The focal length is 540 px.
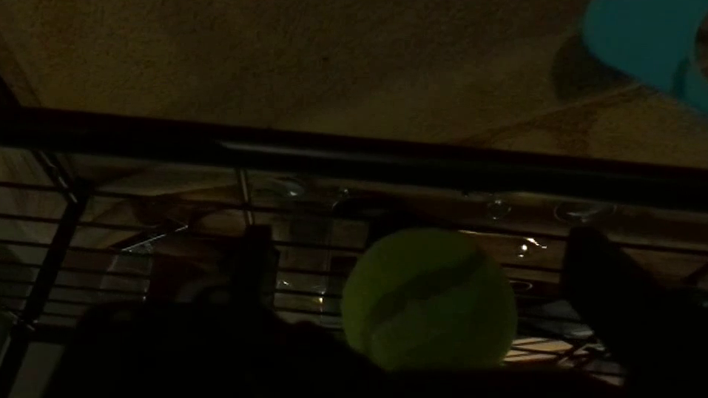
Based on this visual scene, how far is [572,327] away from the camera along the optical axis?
0.640 m

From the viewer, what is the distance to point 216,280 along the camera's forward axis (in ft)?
1.941

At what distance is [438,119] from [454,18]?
7.5 centimetres

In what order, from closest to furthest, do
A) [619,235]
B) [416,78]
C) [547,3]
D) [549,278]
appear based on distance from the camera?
[547,3], [416,78], [619,235], [549,278]

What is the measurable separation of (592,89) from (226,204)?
0.282 m

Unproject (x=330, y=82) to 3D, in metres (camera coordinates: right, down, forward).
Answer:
(-0.015, -0.073, 0.336)

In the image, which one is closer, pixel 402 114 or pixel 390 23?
pixel 390 23

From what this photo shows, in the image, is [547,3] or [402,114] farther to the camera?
[402,114]

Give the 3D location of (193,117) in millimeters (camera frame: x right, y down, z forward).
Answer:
(-114, -57, 375)

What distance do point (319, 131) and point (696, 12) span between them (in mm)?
229

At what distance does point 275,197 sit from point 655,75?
11.90 inches

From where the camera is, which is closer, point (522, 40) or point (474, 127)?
point (522, 40)

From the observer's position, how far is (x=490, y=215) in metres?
0.462

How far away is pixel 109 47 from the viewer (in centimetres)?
32.0

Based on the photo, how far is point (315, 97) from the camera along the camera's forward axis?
13.69 inches

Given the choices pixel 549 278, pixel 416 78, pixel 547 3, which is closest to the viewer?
pixel 547 3

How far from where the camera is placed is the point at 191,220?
0.487 meters

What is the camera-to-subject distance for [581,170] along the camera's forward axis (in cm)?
17.2

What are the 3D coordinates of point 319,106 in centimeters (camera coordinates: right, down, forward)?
(-2.3, -6.1, 35.6)

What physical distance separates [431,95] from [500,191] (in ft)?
0.562

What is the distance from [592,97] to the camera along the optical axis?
294 millimetres

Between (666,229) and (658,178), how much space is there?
12.76 inches

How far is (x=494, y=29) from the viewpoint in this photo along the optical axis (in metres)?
0.293
